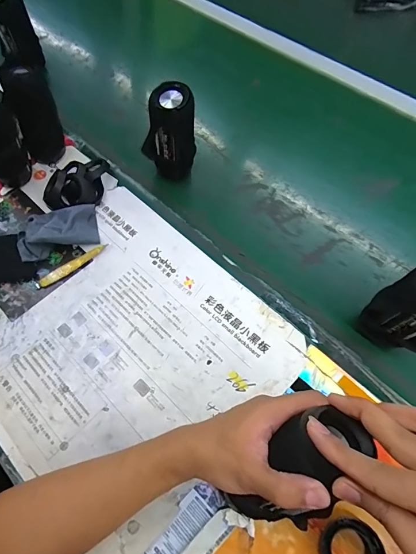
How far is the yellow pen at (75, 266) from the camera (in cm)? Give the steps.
Edges: (38, 286), (105, 247)
Actual size across the view ~ 11.6 cm
Size in pixels = sqrt((105 - 38)**2 + (286 - 247)**2) = 78 px
Focal length ~ 340 px
Distance = focal length * actual size / size in pixels = 340 * 11.6 / 78 = 50.6 cm
